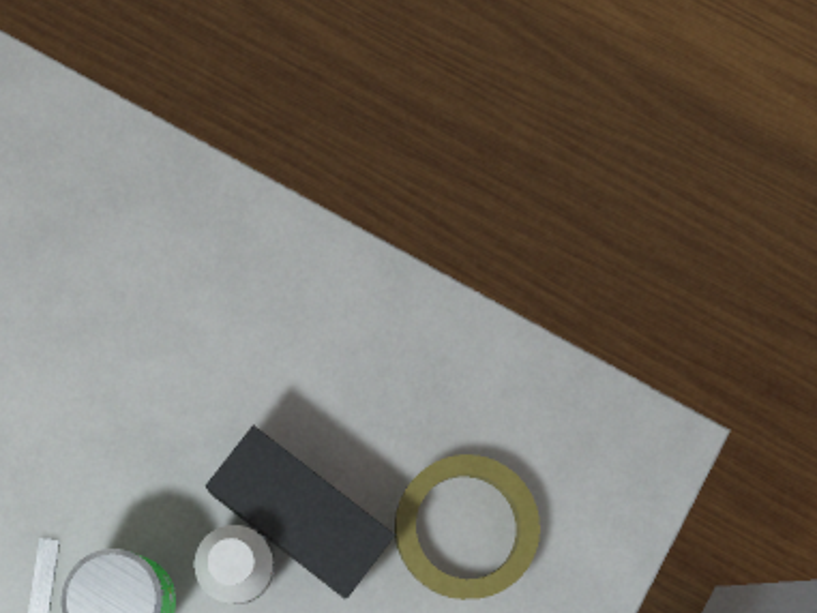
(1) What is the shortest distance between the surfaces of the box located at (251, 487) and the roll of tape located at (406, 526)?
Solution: Approx. 5mm
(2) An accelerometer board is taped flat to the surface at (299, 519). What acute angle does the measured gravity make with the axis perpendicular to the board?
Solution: Approx. 0°
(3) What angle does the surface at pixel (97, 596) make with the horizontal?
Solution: Approx. 0°
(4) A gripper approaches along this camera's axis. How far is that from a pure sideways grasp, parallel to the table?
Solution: Approx. 78°
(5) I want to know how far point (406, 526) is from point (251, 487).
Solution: Approx. 126mm
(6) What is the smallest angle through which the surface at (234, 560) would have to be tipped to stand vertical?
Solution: Approx. 90°
